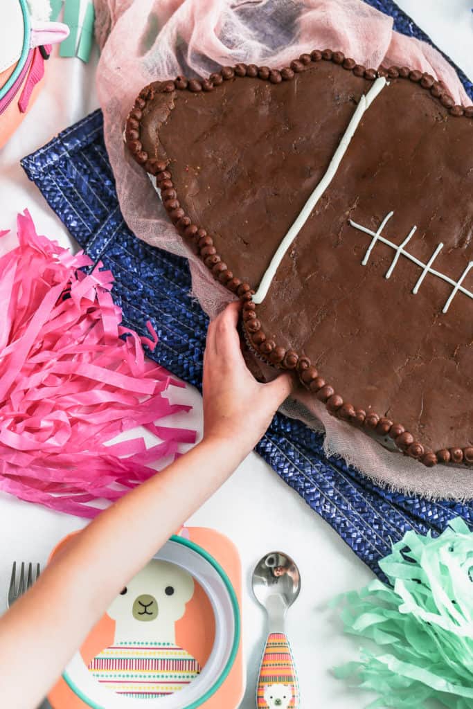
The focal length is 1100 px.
The estimated width of the white icing stripe @ (319, 189) is 6 mm.
In camera coordinates, the white icing stripe @ (319, 189) has a depth of 807 mm.
Along its longest axis, the white icing stripe @ (319, 189) measures 191 mm.
